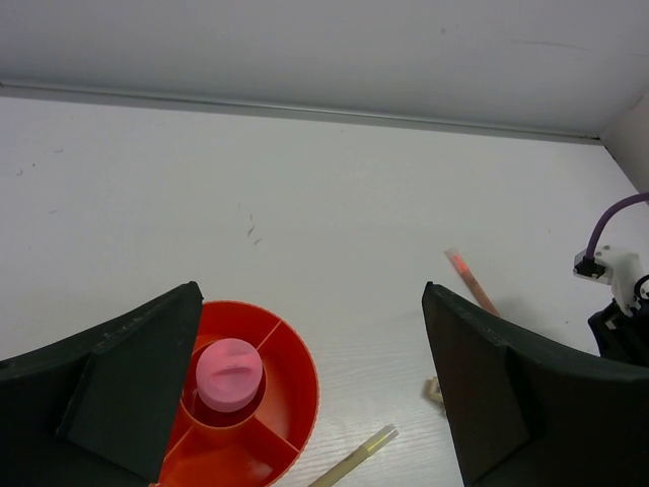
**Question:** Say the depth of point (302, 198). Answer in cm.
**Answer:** Roughly 54.7cm from the viewpoint.

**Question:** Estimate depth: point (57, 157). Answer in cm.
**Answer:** 48.7cm or so.

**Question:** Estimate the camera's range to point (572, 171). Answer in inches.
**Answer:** Somewhere near 29.5in.

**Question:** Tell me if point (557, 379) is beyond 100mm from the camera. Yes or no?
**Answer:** No

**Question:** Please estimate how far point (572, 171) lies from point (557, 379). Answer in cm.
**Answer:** They're about 82.3cm apart.

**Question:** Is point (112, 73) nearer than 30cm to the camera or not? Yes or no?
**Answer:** No

